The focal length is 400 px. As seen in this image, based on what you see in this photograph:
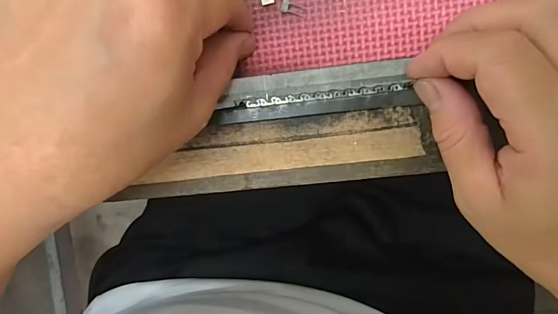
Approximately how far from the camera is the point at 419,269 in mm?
348

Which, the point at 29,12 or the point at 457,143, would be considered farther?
the point at 457,143

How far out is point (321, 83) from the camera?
0.622 ft

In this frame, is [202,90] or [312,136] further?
[312,136]

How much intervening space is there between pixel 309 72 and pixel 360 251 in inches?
8.16

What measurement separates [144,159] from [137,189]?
0.096 m

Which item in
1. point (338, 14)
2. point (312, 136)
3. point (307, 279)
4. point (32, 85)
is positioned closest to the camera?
point (32, 85)

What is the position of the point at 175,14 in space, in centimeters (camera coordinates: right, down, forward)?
(-3.2, -4.5, 12.5)

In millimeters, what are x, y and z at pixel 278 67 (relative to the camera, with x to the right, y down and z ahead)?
(0, -47, 207)

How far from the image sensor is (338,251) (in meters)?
0.340

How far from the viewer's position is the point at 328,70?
18.9cm

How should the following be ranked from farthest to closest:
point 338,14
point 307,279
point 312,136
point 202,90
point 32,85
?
1. point 307,279
2. point 312,136
3. point 338,14
4. point 202,90
5. point 32,85

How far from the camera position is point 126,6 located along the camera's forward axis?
12.0cm

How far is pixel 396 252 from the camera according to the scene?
0.353 metres

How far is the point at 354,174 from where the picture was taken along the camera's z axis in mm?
225

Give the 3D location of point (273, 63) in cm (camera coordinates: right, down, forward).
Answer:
(-0.3, -4.8, 20.7)

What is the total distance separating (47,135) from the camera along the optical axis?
0.123 m

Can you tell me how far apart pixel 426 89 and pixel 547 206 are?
6.4cm

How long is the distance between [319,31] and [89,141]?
4.93 inches

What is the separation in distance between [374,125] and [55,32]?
6.16 inches

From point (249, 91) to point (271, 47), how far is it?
30 mm

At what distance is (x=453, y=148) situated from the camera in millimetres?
168

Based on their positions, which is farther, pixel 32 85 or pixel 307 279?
pixel 307 279
